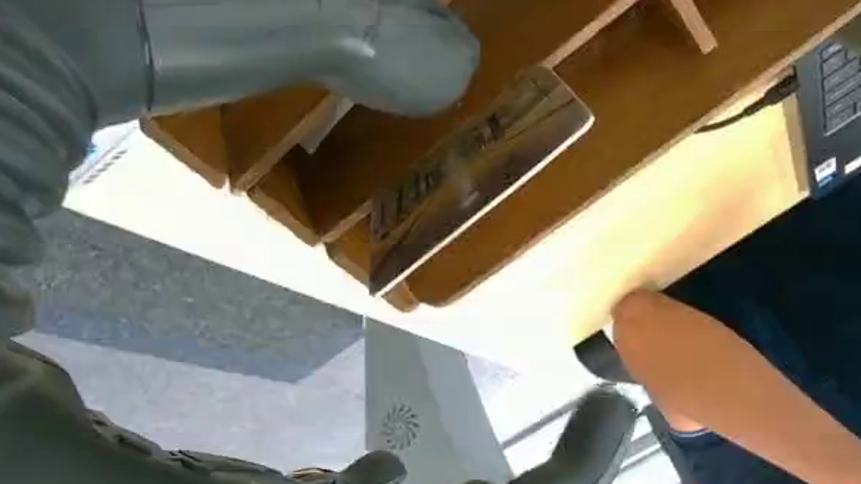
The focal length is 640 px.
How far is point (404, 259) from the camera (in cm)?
12.6
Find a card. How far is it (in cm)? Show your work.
Location: (479, 168)
Edge pixels: (370, 258), (570, 88)
Apparent span = √((570 − 370)² + (258 − 88)²) = 262 px
Physical span ≈ 5.4 cm
Depth = focal length × physical span / apparent span = 640 × 5.4 / 262 = 13.2 cm
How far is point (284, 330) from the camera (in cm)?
190.7
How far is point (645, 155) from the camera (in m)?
0.151
